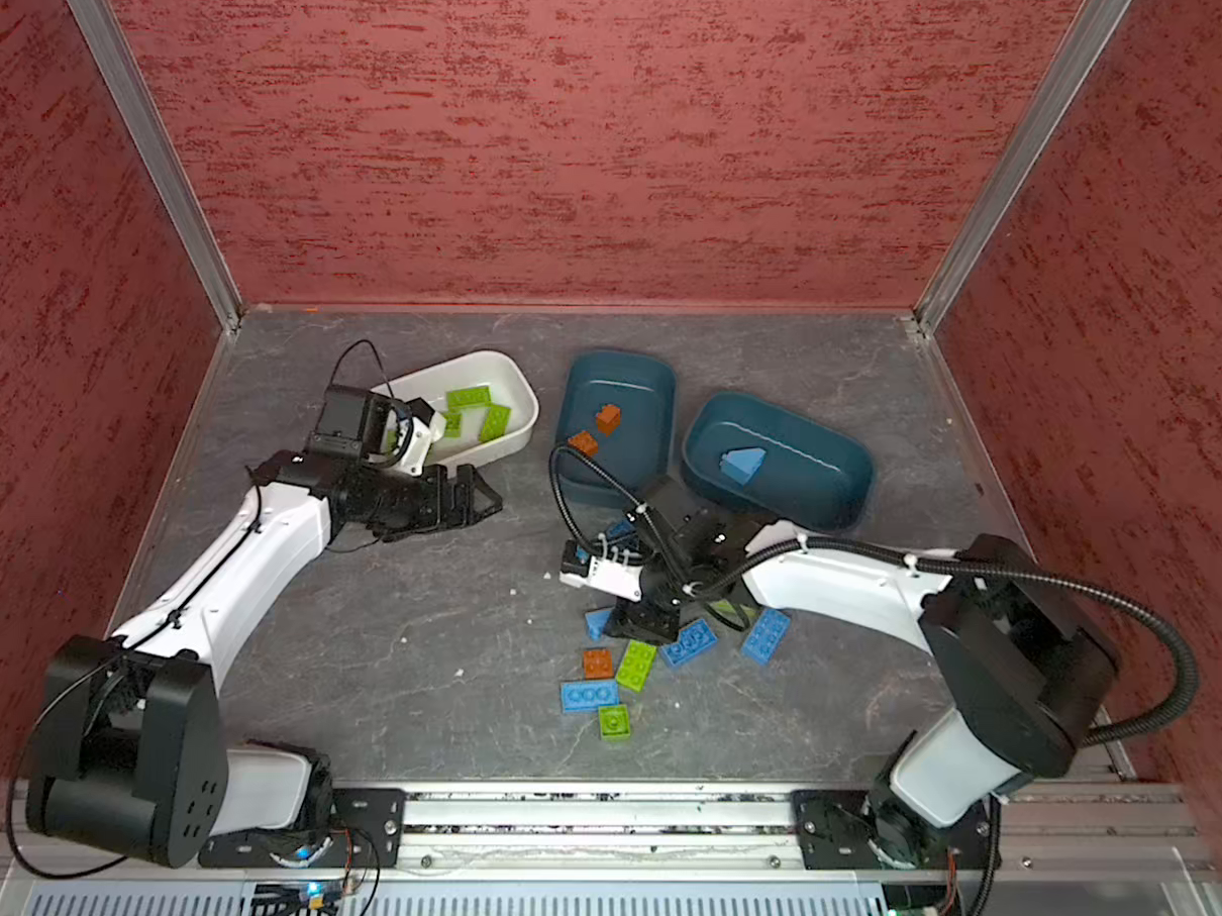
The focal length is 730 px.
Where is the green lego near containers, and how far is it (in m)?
(465, 398), 1.124 m
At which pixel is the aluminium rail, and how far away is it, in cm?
(476, 833), 76.1 cm
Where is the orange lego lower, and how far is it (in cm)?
(598, 665), 85.0 cm
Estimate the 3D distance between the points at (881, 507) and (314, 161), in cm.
94.6
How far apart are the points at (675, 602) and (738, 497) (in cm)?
23.1
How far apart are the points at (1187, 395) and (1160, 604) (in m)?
0.232
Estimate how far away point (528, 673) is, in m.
0.863
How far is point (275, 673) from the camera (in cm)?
85.7
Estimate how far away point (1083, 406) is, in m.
0.929
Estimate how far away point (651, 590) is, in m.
0.777
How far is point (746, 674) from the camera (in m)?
0.865
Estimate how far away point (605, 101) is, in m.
0.984
